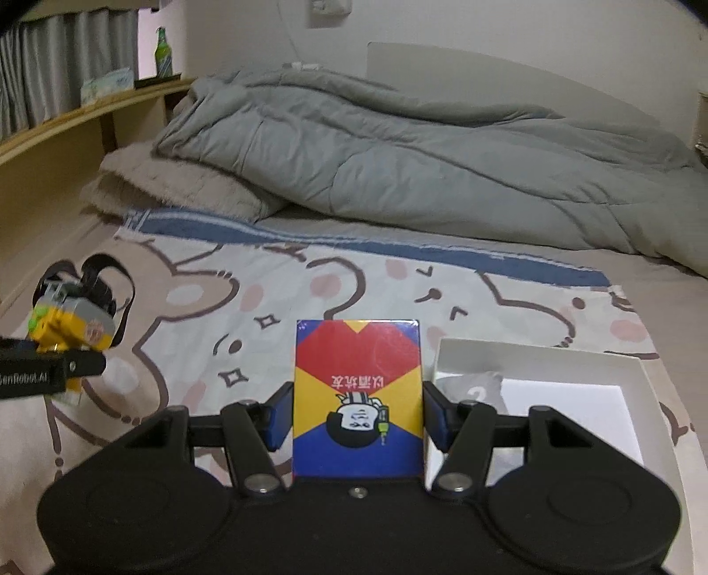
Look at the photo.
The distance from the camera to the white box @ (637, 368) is 289 mm.
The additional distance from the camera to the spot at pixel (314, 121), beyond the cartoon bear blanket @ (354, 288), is 219 mm.
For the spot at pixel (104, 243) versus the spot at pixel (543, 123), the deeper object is the spot at pixel (543, 123).
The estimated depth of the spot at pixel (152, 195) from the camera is 544 mm.
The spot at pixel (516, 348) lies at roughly 322 mm from the camera.
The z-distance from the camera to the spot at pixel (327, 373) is 129 mm.
